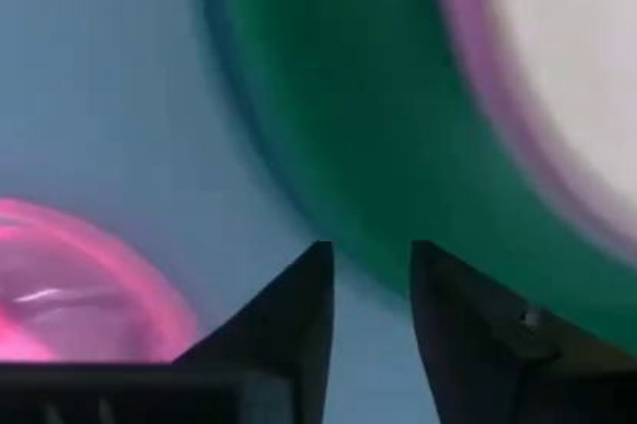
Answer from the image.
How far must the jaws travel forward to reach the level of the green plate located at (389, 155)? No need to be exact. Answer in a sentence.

The fingertips would draw level with the green plate after a forward move of 6 cm.

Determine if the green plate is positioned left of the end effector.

No

